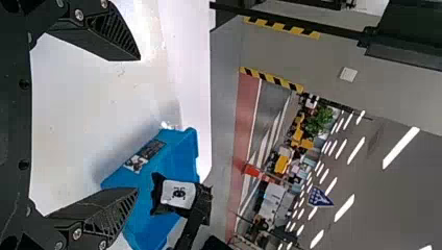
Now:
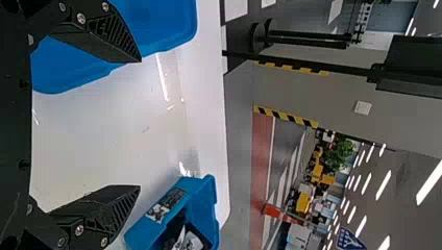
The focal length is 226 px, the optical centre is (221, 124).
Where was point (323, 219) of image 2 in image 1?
[298, 179]
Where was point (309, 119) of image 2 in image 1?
[294, 83]
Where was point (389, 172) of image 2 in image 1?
[363, 138]
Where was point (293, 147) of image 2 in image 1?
[276, 112]
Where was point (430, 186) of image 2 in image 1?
[396, 153]
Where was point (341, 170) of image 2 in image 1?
[319, 135]
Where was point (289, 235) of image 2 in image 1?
[266, 193]
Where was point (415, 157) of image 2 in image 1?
[388, 126]
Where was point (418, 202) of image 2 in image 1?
[384, 166]
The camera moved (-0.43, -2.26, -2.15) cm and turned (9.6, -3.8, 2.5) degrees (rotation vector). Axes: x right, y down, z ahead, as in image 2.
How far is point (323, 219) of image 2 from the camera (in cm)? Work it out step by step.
Same point in image 1: (298, 179)
Lens distortion: small
With the camera's turn undone = (298, 179) rotated by (-9.6, 3.8, -2.5) degrees = (324, 219)
Disparity in x = 324 - 323 = 1 px, too small to triangulate
Depth ≈ 861.6 cm
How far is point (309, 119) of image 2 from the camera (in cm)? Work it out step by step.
Same point in image 1: (294, 83)
Lens distortion: small
With the camera's turn undone = (294, 83) rotated by (-9.6, 3.8, -2.5) degrees = (308, 117)
Disparity in y = 117 - 119 = -2 px, too small to triangulate
Depth ≈ 252.9 cm
